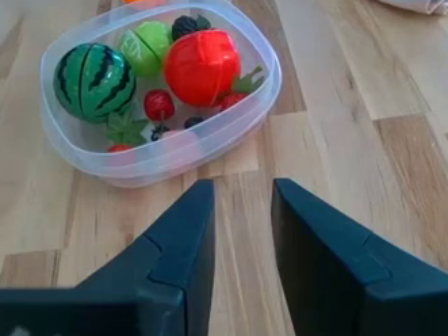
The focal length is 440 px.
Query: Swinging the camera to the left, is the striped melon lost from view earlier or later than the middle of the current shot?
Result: Later.
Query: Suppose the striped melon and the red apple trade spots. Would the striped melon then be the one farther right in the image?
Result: Yes.
